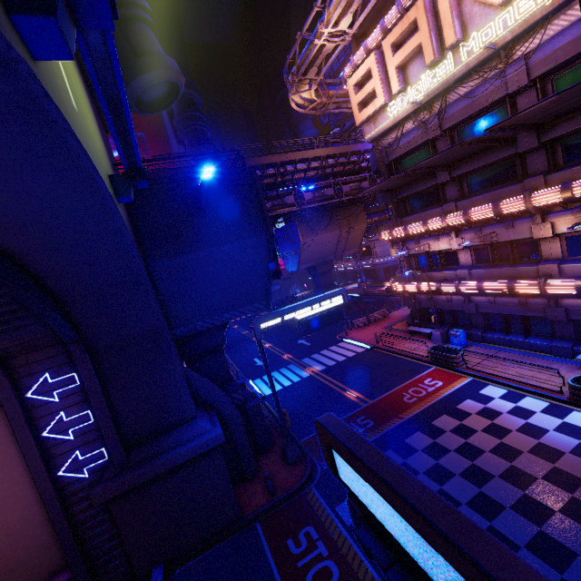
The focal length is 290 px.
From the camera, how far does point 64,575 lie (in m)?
9.97

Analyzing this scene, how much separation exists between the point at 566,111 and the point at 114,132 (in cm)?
1814

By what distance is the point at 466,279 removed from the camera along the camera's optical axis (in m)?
20.3

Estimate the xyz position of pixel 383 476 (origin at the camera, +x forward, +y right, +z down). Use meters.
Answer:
(2.98, 0.95, 1.90)

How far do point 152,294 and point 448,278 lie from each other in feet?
66.5

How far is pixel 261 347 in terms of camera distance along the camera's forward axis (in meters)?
13.7

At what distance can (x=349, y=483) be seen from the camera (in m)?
3.93

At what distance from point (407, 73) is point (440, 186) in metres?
7.60

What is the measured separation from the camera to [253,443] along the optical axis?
50.2ft

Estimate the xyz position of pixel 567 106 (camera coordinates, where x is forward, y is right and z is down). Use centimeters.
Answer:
(1255, 1198, -794)

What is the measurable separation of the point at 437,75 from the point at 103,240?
65.4 feet

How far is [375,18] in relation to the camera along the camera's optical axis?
2367cm

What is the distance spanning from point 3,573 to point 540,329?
27.0 meters

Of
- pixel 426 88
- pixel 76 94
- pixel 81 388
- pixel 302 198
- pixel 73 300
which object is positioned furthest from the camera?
pixel 302 198

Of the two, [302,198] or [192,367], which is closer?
[192,367]

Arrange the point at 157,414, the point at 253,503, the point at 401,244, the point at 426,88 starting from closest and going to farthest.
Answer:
the point at 157,414, the point at 253,503, the point at 426,88, the point at 401,244

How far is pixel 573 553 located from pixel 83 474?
589 inches

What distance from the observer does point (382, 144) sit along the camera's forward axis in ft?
76.1

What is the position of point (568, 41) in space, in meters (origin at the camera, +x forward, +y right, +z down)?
(12.77, 12.23, -10.95)

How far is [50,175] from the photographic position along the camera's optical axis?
4695 millimetres

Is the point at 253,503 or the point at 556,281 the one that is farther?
the point at 556,281

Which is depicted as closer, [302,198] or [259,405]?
[259,405]

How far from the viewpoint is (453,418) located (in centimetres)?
1431
